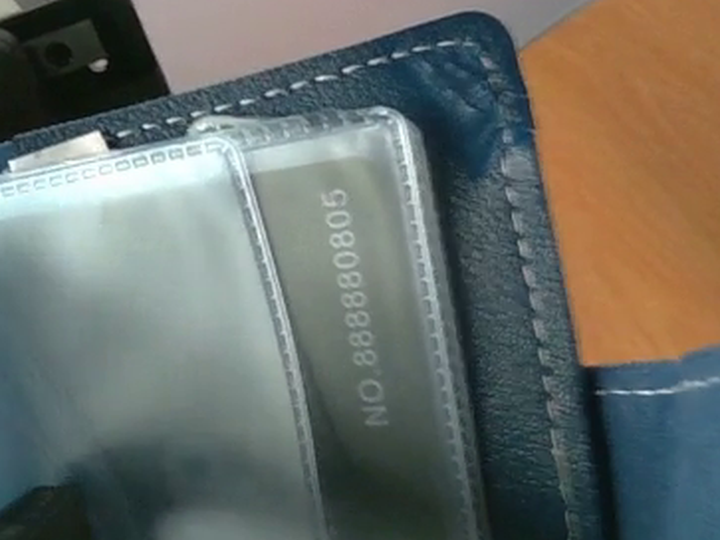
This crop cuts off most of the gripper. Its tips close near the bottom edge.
Q: how far sideways is the dark card at 356,296 from the tool tip
Give it in meters.
A: 0.001 m right
Q: In the wrist-mounted camera's frame, is an up or a down shift needed to point at the dark card at 356,296?
A: up
